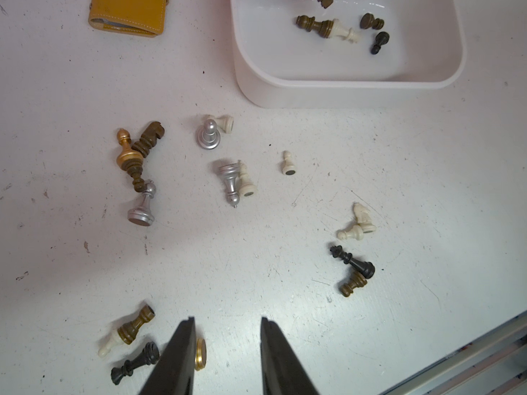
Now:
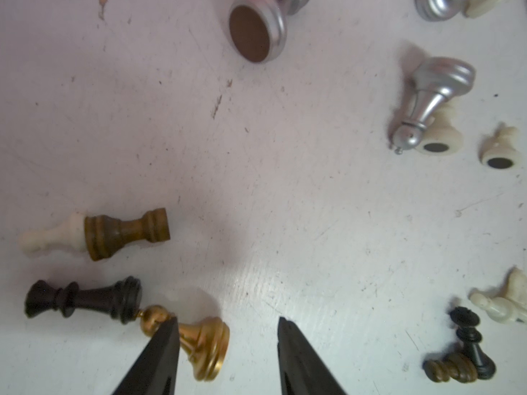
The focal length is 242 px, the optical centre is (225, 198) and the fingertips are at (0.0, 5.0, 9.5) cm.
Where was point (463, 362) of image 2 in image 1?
[354, 275]
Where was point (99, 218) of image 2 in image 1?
[122, 326]
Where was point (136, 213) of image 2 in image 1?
[136, 314]
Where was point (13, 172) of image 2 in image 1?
[84, 329]
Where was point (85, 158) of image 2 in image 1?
[106, 306]
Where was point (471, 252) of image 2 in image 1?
[318, 215]
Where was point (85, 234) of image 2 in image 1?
[120, 336]
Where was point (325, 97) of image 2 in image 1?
[188, 210]
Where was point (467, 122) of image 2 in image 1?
[264, 166]
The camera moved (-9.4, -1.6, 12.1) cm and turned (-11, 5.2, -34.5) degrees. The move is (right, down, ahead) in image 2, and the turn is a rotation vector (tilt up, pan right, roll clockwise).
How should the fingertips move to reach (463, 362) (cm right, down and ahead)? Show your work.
Match in image 1: (354, 275)
Lens distortion: small
With the camera's turn undone = (354, 275) rotated by (11, -5.2, 34.5) degrees = (275, 274)
Disparity in x = 275 - 463 = -188 px
Pixels from centre = 275 - 225 = 50 px
Depth = (focal length × move right - pixels from centre × move ahead) / disparity = (242 × (-9.4) - 50 × 12.1) / (-188) = (-2274.8 - 605) / (-188) = -2879.8 / (-188) = 15.3 cm
Right of the camera ≈ 15.1 cm
Down from the camera ≈ 9.8 cm
Offset = (right, down, depth) - fingertips = (15.1, 9.8, 15.3) - (0.0, 5.0, 9.5) = (15.1, 4.8, 5.8) cm
Between the fingers? no
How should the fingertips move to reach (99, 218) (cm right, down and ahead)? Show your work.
Match in image 1: (122, 326)
Lens distortion: small, but non-square pixels can throw off triangulation
Depth by eye ≈ 9.4 cm
Right of the camera = (x - centre x) × depth / focal length = (99 - 225) × 9.4 / 242 = -4.9 cm
Down from the camera = (y - centre y) × depth / focal length = (218 - 198) × 9.4 / 242 = 0.8 cm
Offset = (right, down, depth) - fingertips = (-4.9, 0.8, 9.4) - (0.0, 5.0, 9.5) = (-4.9, -4.2, -0.1) cm
Between the fingers? no
